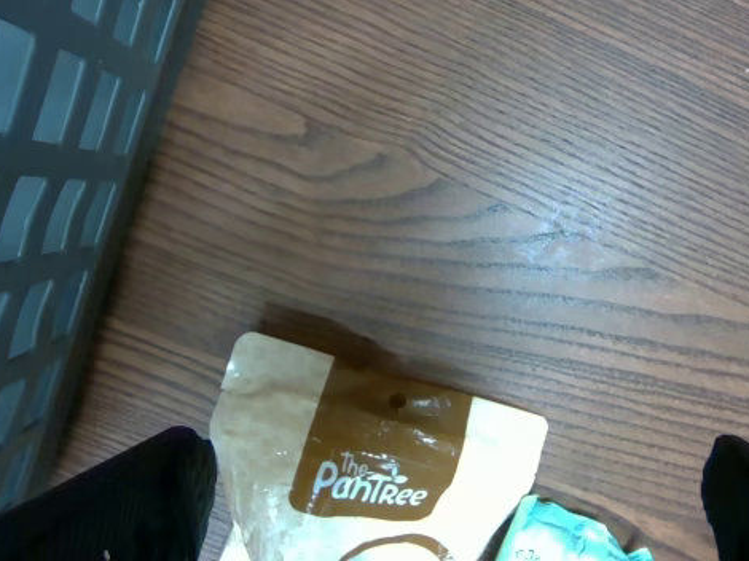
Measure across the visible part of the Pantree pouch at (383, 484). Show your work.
Physical size ≈ 14.3 cm
Edge pixels: (210, 434), (504, 519)
Apparent size = √((504 - 210)² + (519 - 434)²) = 306 px
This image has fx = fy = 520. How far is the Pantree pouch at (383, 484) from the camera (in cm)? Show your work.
Distance = focal length × physical size / apparent size = 520 × 14.3 / 306 = 24.3 cm
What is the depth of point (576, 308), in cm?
26.0
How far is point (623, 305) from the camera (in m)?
0.261
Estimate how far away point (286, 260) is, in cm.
24.8
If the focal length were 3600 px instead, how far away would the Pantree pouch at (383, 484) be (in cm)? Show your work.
Distance = focal length × physical size / apparent size = 3600 × 14.3 / 306 = 168.2 cm
